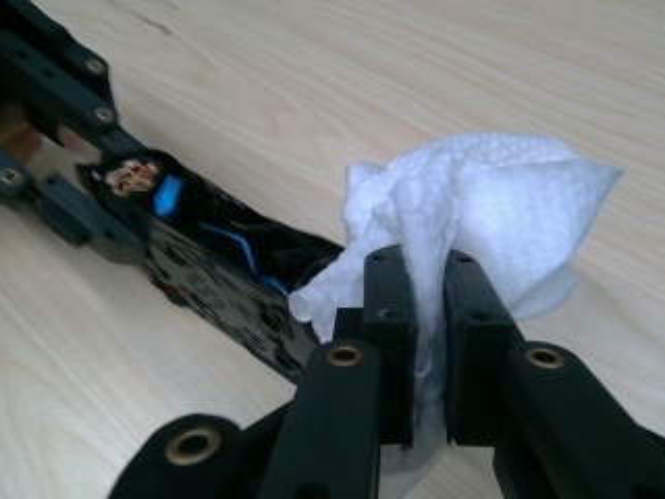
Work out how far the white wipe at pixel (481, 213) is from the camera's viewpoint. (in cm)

~10.3 cm

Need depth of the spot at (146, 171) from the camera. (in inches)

~6.3 in

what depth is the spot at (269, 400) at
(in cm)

~17.5 cm

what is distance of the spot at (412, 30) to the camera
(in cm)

~31.6 cm

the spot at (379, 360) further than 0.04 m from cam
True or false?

true

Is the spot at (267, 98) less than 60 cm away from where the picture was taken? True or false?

true

